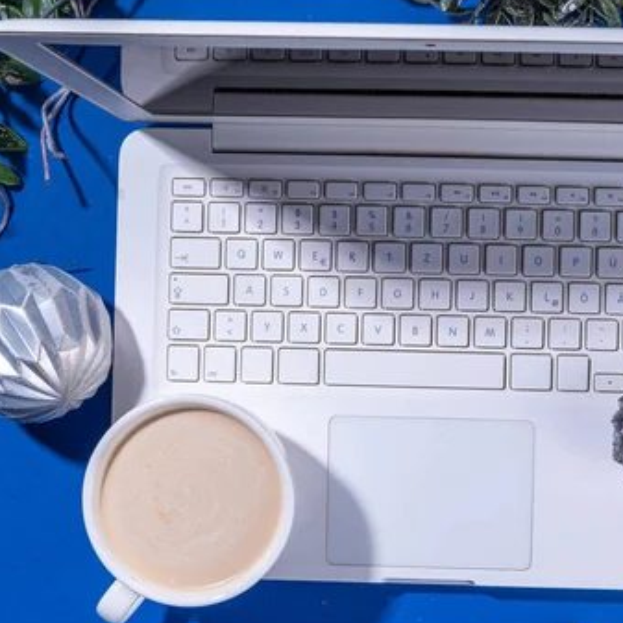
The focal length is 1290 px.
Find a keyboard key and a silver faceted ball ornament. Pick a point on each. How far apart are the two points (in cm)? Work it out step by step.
Keyboard key: at (415, 370), depth ≈ 60.3 cm
Silver faceted ball ornament: at (32, 342), depth ≈ 57.9 cm
Difference across the image ≈ 17.2 cm
Depth difference = 60.3 − 57.9 = 2.4 cm
Distance = √(difference across the image² + depth difference²) = √(17.2² + 2.4²) = 17.4 cm
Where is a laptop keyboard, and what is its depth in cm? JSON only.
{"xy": [431, 283], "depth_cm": 60.4}
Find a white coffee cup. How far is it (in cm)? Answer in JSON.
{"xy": [130, 577], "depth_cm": 57.3}
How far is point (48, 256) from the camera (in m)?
0.632
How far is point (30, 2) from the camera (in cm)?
61.2
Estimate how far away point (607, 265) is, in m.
0.602
